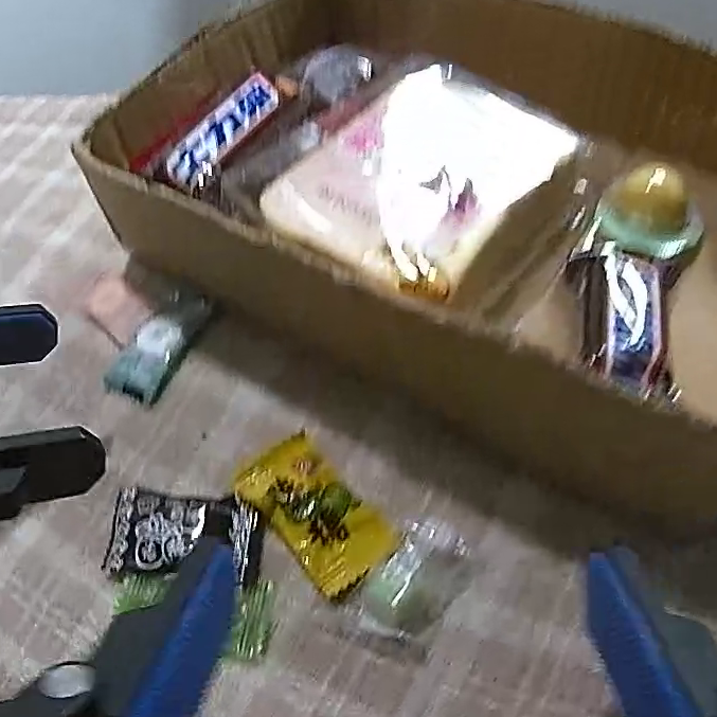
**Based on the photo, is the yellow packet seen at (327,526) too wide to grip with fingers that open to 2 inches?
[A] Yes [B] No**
B

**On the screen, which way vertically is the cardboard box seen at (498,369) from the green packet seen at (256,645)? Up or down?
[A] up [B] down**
A

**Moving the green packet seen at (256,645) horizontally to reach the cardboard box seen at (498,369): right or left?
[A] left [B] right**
B

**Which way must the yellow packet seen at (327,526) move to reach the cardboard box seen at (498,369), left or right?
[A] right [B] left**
A

